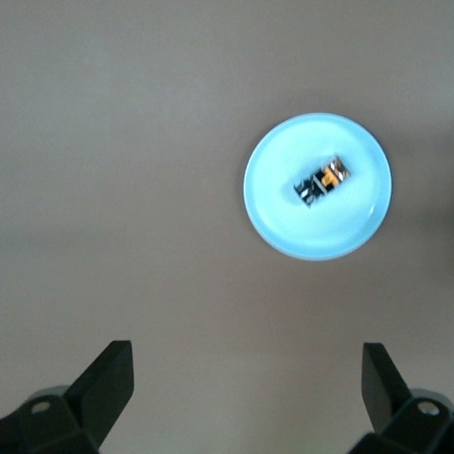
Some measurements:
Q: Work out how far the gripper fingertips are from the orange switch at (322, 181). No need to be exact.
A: 13 in.
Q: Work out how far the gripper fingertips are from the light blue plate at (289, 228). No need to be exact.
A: 14 in.
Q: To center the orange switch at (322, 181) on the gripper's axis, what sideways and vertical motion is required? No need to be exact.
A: Right: 3 in and up: 3 in.
